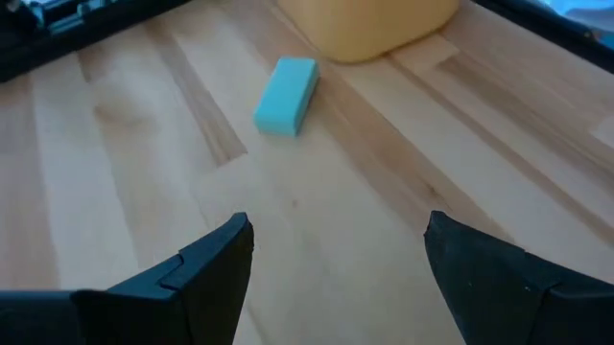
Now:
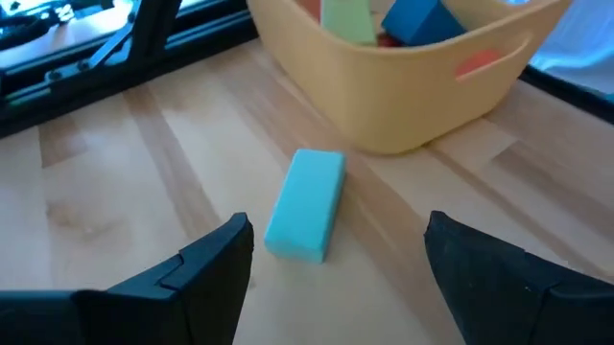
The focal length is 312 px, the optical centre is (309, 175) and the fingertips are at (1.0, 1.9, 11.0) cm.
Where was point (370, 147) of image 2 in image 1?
[337, 55]
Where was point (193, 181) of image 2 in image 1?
[202, 89]
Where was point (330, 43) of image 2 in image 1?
out of view
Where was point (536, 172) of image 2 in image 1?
[469, 74]
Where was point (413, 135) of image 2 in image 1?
[373, 44]
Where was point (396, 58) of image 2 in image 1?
out of view
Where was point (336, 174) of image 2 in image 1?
[307, 73]
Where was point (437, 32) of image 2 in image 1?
out of view
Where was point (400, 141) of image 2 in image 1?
[363, 49]
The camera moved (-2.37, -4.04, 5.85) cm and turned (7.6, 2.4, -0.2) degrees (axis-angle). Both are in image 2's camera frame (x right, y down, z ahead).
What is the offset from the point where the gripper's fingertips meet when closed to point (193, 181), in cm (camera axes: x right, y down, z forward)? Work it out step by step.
In image 1: (202, 89)
Lens distortion: small
Corrected for the turn = (202, 89) rotated by (-7.6, -2.4, 0.2) degrees = (191, 131)
Shift in y = 131 − 181 = -50 px
Pixels from centre = 131 − 175 = -44 px
Depth = (focal length × move down − pixels from centre × move ahead) / shift = (312 × (-4.04) − (-44) × 5.85) / (-50) = (-1260.48 − (-257.4)) / (-50) = -1003.08 / (-50) = 20.1 cm
Right of the camera = (x − centre x) × depth / focal length = (193 − 309) × 20.1 / 312 = -7.5 cm
Down from the camera = (y − centre y) × depth / focal length = (181 − 175) × 20.1 / 312 = 0.4 cm
From the fingertips = (right, down, depth) − fingertips = (-7.5, 0.4, 20.1) − (1.0, 1.9, 11.0) = (-8.5, -1.5, 9.1) cm
Between the fingers? no
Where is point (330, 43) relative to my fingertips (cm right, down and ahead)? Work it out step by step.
In image 1: out of view, so can't triangulate
Depth by eye ≈ 14.3 cm
Right of the camera = (x − centre x) × depth / focal length = (330 − 309) × 14.3 / 312 = 1.0 cm
Down from the camera = (y − centre y) × depth / focal length = (43 − 175) × 14.3 / 312 = -6.1 cm
From the fingertips = (right, down, depth) − fingertips = (1.0, -6.1, 14.3) − (1.0, 1.9, 11.0) = (0.0, -8.0, 3.3) cm
Between the fingers? no
